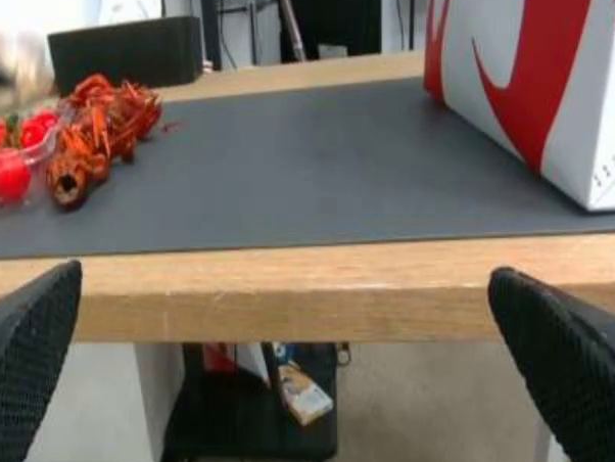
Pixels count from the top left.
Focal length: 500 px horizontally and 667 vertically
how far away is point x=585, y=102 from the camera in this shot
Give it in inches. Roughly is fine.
10in

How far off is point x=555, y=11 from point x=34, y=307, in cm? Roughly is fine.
27cm

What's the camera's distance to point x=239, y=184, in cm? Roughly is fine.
35cm

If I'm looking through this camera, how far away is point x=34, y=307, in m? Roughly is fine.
0.09m

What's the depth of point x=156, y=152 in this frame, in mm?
437mm

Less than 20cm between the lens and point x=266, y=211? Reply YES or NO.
NO

